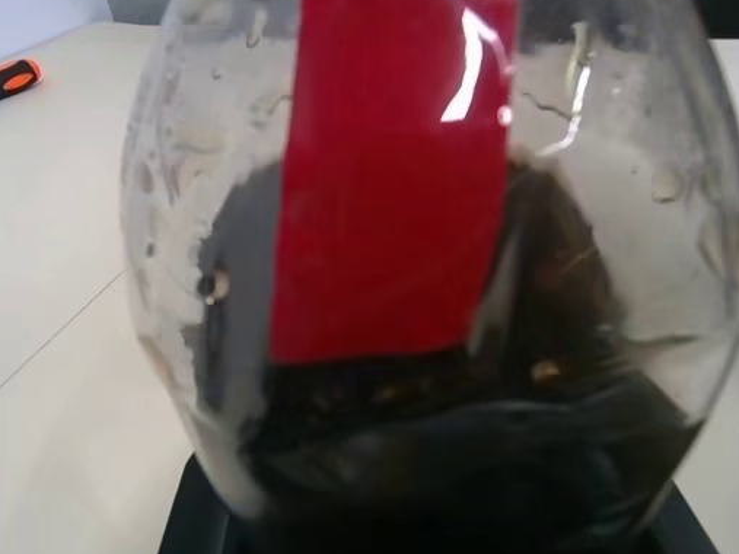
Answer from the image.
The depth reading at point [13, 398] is 231 mm.
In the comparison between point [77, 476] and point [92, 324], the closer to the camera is point [77, 476].
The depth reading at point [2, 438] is 215 mm.
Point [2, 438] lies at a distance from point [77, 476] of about 42 mm.
